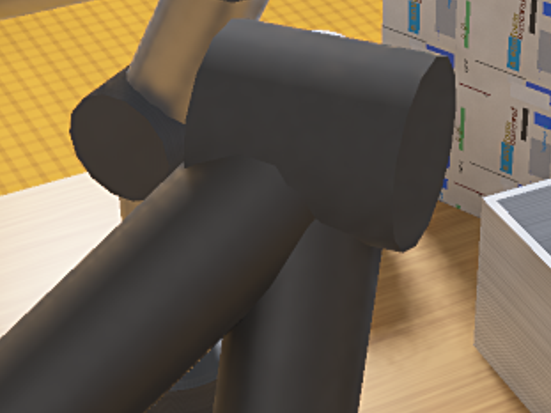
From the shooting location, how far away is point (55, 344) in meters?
0.635

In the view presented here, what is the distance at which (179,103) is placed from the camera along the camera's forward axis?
0.865 m

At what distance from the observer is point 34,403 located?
63.1 cm

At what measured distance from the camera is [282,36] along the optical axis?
0.654 m
